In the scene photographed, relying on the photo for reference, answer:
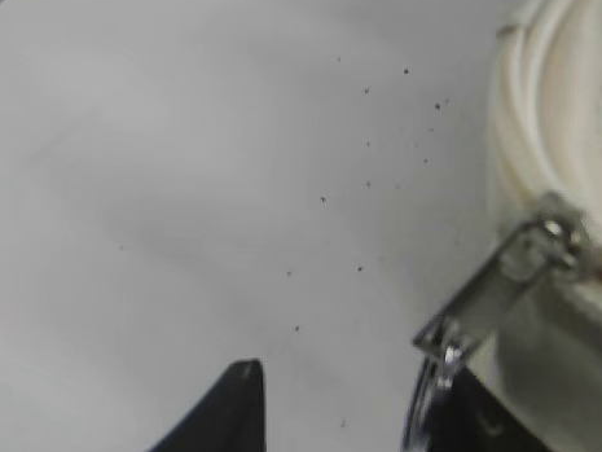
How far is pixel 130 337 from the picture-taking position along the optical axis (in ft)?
0.861

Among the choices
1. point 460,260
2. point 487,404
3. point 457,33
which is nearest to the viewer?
point 487,404

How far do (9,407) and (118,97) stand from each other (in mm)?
157

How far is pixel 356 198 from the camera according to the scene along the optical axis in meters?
0.277

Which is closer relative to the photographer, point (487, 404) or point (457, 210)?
point (487, 404)

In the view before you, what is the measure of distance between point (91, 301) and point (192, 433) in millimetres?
198

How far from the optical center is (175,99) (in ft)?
1.062

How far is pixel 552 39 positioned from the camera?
11.4 cm

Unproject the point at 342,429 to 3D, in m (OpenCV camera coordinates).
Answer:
(0.015, 0.073, 0.229)

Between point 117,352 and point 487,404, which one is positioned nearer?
point 487,404

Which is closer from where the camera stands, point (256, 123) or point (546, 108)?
point (546, 108)

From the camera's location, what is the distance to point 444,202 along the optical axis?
0.268 m

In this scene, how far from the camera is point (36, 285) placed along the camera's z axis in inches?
11.12

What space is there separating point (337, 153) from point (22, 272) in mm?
148

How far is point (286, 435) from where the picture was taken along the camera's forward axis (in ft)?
0.760

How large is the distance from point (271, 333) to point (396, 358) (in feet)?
0.165

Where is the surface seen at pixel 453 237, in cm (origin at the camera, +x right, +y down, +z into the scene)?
(6.3, 0.5, 25.9)

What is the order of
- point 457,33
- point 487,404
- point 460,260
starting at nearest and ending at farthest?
point 487,404 < point 460,260 < point 457,33

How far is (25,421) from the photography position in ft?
0.826

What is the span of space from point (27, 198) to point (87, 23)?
0.373 ft

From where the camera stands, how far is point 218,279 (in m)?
0.269

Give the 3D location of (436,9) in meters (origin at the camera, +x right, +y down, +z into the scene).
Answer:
(0.069, -0.110, 0.323)

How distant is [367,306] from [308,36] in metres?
0.152
